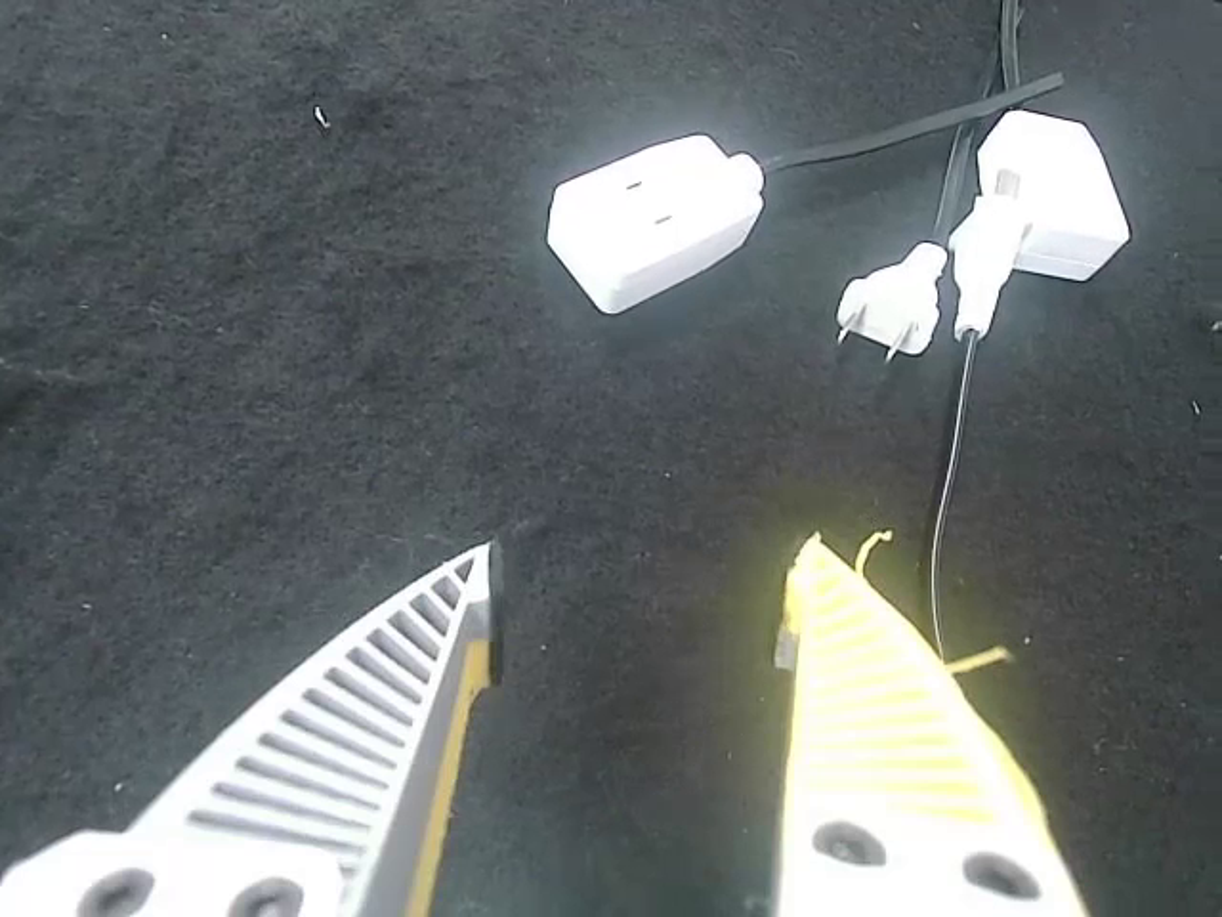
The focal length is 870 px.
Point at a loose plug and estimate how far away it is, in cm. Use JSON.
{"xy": [896, 306], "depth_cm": 22.5}
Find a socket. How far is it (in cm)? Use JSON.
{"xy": [653, 216], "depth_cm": 20.9}
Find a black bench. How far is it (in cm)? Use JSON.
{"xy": [247, 344], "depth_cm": 19.7}
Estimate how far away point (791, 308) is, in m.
0.232
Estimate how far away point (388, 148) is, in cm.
23.0
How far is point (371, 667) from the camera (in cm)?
10.0
